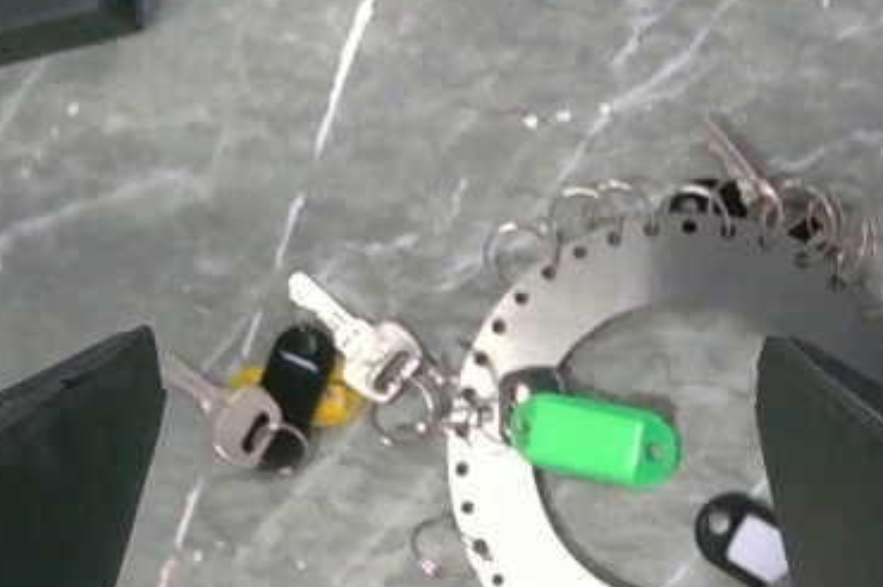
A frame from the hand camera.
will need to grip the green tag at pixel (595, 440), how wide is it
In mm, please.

The green tag at pixel (595, 440): about 24 millimetres.

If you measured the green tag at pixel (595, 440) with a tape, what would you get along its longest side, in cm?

I'd guess 5.1 centimetres.

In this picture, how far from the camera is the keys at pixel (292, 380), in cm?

Looks like 33.0 centimetres.

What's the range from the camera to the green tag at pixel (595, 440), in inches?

It's about 11.9 inches away.

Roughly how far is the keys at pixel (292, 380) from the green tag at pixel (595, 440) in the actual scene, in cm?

Looks like 9.9 centimetres.

